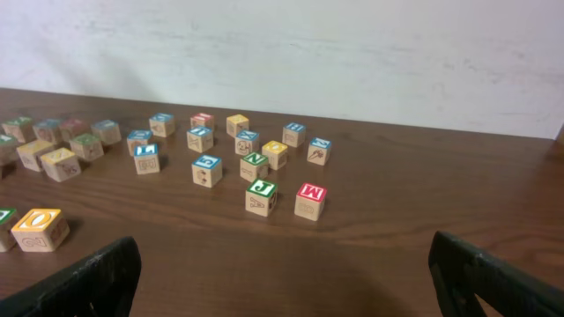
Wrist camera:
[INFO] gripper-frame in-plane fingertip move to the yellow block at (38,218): 24 cm left / 10 cm down
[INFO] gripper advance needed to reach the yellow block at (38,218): 15 cm
